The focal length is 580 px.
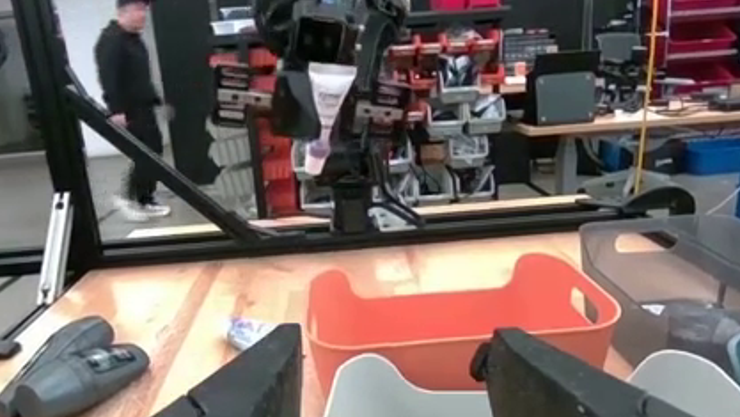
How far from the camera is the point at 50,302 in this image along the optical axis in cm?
74.5

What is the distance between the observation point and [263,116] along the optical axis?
0.565 metres

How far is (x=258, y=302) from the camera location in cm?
67.9

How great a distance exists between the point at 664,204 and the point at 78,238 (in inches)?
35.22

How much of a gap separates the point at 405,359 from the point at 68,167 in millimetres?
650

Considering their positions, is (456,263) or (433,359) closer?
(433,359)

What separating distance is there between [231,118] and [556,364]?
50.4 centimetres

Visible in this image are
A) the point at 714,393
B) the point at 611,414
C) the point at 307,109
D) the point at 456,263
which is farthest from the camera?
the point at 456,263

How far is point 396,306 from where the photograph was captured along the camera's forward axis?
0.548 m

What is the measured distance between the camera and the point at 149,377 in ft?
1.724

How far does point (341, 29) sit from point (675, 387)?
1.310ft

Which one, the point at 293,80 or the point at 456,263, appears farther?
the point at 456,263

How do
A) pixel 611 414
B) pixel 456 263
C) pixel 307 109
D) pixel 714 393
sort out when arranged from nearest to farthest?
1. pixel 611 414
2. pixel 714 393
3. pixel 307 109
4. pixel 456 263

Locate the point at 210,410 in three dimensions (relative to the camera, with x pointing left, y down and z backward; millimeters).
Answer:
(19, 24, -65)

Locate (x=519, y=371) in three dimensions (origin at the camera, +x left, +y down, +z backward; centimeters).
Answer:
(-2.3, 2.5, -8.7)

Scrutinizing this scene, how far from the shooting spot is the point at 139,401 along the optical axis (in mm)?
484

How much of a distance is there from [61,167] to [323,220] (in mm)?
402

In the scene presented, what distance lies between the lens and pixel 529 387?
0.275 feet

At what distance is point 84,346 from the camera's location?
49.3cm

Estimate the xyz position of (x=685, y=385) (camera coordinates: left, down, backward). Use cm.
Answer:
(-18.0, 10.2, -32.7)

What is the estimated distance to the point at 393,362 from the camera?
1.235 ft

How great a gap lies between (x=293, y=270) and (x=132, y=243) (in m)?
0.313

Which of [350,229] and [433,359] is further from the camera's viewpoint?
[350,229]
